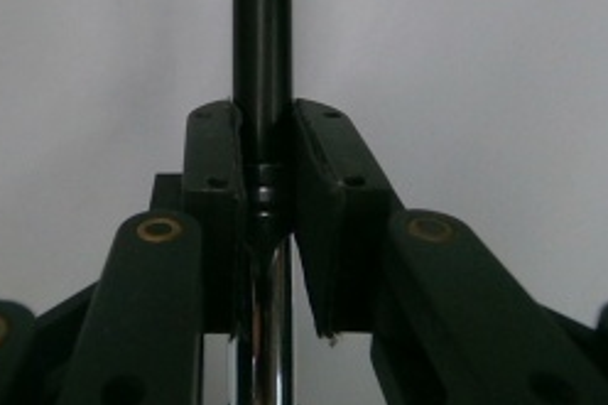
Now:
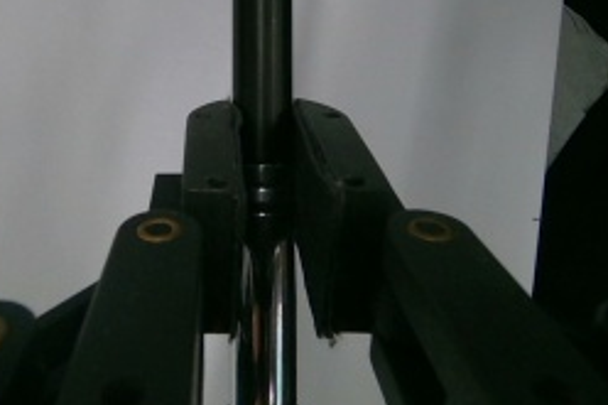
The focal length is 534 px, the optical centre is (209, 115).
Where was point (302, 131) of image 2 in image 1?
on the gripper
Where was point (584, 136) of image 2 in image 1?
out of view
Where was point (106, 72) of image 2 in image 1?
out of view
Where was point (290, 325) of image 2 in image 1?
on the gripper
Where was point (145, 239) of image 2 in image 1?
on the gripper
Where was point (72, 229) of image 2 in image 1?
out of view
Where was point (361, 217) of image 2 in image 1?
on the gripper
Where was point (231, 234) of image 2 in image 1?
on the gripper
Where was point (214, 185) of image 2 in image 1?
on the gripper
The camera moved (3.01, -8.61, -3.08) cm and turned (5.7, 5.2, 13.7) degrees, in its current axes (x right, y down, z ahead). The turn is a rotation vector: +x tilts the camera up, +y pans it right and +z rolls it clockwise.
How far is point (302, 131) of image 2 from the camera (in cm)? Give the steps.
Match in image 1: it moves with the camera, so can't triangulate
Depth by eye ~ 8.7 cm
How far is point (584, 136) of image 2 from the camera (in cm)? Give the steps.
Match in image 1: out of view, so can't triangulate
Depth by eye ~ 32.7 cm
